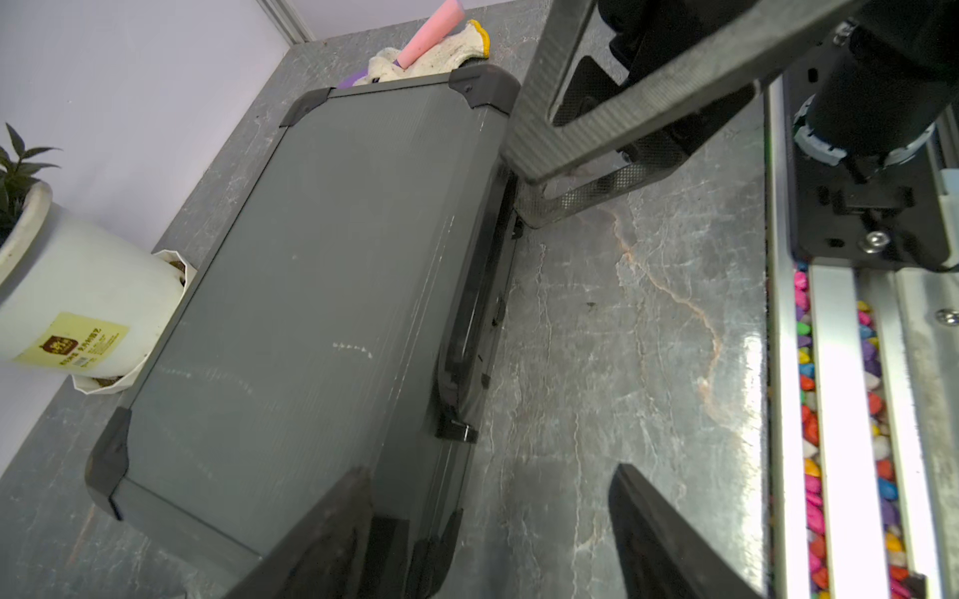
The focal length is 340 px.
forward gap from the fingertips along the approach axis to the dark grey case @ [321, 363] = 8.0 cm
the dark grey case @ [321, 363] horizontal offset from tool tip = left: 8.5 cm
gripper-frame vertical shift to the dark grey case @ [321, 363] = down: 2.1 cm
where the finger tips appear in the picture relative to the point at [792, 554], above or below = above
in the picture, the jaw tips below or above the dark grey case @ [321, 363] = below
